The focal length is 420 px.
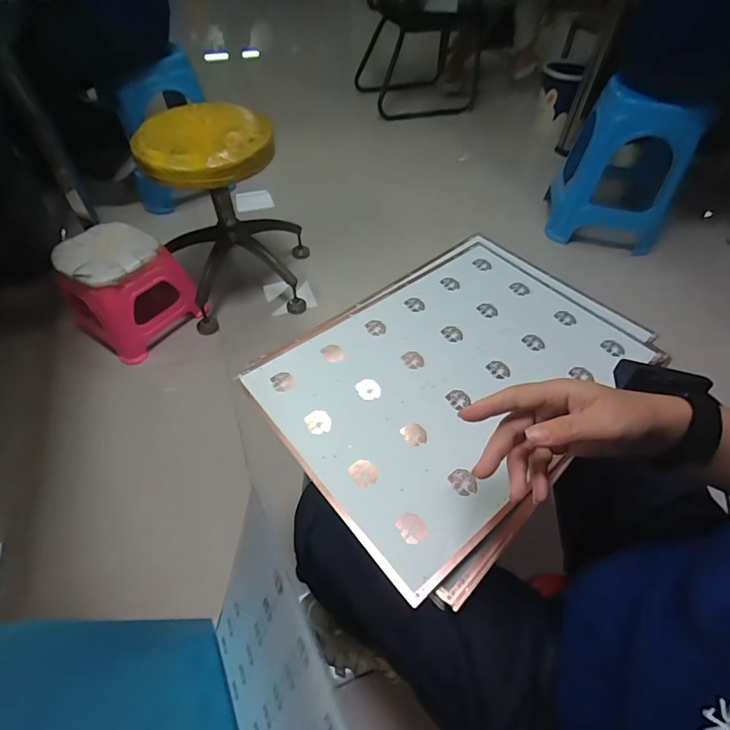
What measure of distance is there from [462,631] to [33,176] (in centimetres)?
136.6

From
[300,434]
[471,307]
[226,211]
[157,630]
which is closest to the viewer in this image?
[300,434]

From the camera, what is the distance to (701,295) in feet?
4.754

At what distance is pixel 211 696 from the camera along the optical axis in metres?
0.624

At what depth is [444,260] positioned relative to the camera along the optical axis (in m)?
0.615

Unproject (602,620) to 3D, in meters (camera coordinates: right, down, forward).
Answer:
(0.207, 0.222, 0.365)

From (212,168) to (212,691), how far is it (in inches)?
37.27

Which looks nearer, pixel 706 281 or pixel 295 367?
pixel 295 367

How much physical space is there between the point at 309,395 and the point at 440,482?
167 millimetres

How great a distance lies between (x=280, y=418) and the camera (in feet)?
1.451

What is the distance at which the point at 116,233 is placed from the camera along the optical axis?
103.8 centimetres

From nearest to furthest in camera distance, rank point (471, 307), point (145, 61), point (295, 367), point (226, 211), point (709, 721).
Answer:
1. point (709, 721)
2. point (295, 367)
3. point (471, 307)
4. point (226, 211)
5. point (145, 61)

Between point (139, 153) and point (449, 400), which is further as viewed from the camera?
point (139, 153)

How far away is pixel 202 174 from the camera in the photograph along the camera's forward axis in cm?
88.6

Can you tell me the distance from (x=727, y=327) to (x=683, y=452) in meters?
1.484

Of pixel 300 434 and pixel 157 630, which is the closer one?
pixel 300 434

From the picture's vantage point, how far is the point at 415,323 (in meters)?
0.534

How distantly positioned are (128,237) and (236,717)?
996mm

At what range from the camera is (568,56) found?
203.5 cm

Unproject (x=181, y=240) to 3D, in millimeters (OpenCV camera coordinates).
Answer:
(-511, -347, 1168)

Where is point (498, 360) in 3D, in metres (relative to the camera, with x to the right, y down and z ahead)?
(0.159, -0.006, 0.500)

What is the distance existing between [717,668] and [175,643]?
0.665 meters

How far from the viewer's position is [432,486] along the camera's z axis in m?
0.401
